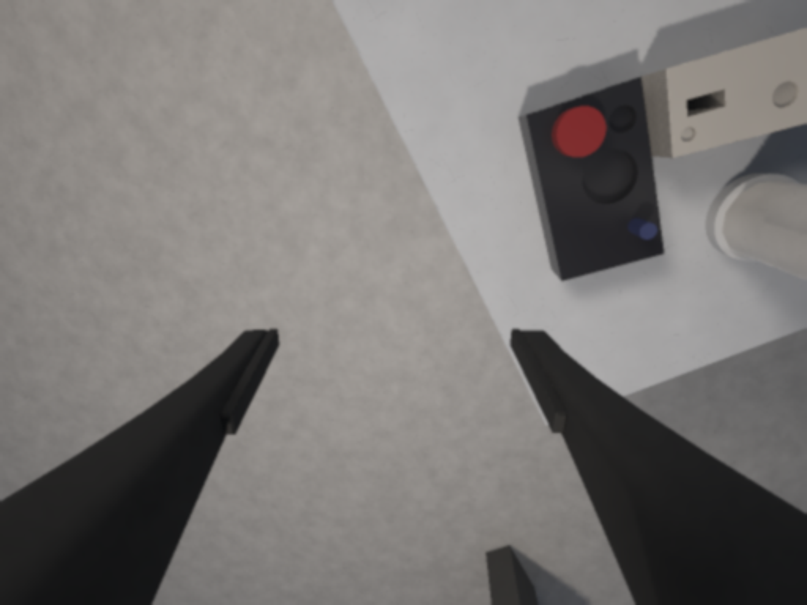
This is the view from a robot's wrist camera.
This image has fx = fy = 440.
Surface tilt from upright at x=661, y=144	0 degrees
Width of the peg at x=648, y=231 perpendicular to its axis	0.6 inches
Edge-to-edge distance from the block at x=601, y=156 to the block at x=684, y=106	0.3 inches
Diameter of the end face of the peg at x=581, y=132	1.7 inches
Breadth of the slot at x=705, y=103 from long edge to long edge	0.6 inches
